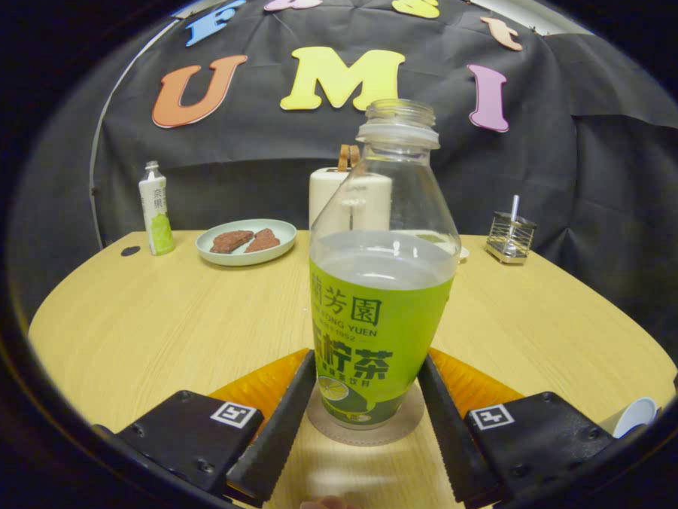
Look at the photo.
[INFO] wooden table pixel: (171, 320)
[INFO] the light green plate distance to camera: 18.4 inches.
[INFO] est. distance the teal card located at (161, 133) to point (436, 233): Can't see any teal card.
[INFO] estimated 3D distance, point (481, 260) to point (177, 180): 31.9 inches.
